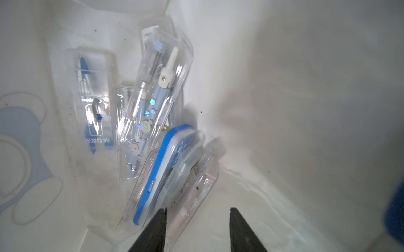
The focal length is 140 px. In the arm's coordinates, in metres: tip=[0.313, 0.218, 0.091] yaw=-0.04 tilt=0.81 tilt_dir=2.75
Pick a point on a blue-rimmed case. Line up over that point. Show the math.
Blue-rimmed case: at (166, 167)
Where the gripper would land: (248, 172)
Gap right in the picture ≈ -0.062 m
Gap up in the picture ≈ 0.003 m
Picture right, in the arm's axes = (cos(yaw), sin(yaw)) = (cos(-0.04), sin(-0.04)) = (0.999, -0.040)
Picture up, in the arm's axes = (-sin(yaw), cos(yaw)) = (0.040, 0.999)
Move = gap right * picture right + gap up * picture up = -0.062 * (0.999, -0.040) + 0.003 * (0.040, 0.999) = (-0.062, 0.005) m
Target = tip + move = (0.313, 0.218) + (-0.062, 0.005) = (0.251, 0.223) m
Distance to move = sqrt((-0.062)^2 + 0.005^2) = 0.062 m
Lined up before the move (within 0.02 m)? 0.062 >= 0.02, so no
